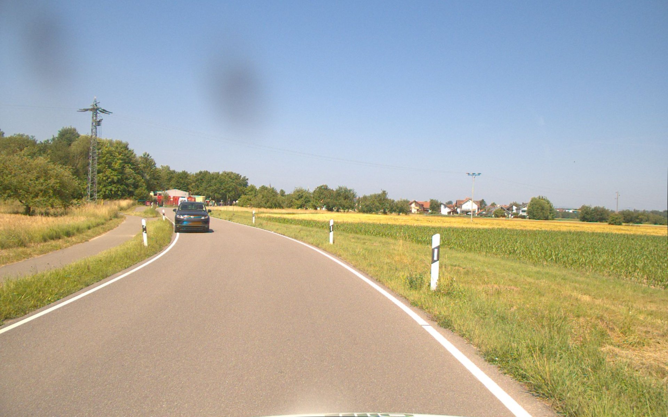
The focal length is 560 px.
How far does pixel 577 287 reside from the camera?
16.2m

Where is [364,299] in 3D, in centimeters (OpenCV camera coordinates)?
(42, 149, 933)

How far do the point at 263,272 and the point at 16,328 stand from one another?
6.45 m

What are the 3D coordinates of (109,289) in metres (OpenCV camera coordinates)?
(-4.28, 1.50, 10.47)

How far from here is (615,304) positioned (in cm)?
1373

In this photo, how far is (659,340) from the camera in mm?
8885

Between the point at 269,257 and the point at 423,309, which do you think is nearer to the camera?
the point at 423,309

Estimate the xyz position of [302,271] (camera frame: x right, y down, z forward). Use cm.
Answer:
(-88, 152, 1353)

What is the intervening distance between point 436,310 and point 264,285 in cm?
401

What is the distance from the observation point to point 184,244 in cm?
2344

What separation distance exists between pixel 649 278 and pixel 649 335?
11.2 m

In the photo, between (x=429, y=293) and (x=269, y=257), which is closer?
(x=429, y=293)

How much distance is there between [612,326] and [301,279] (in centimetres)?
602

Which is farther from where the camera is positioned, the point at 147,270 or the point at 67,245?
the point at 67,245

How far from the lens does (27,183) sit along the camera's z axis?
4492 centimetres

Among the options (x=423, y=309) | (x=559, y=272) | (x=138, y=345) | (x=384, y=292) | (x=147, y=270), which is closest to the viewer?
(x=138, y=345)

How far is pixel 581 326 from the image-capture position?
937cm

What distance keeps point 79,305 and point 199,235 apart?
68.5 ft

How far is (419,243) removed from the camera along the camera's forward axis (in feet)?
123

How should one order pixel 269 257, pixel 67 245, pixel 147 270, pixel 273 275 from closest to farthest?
pixel 273 275 < pixel 147 270 < pixel 269 257 < pixel 67 245

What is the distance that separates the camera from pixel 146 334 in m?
6.82

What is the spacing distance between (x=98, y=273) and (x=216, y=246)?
920 centimetres

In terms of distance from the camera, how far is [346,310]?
8267mm
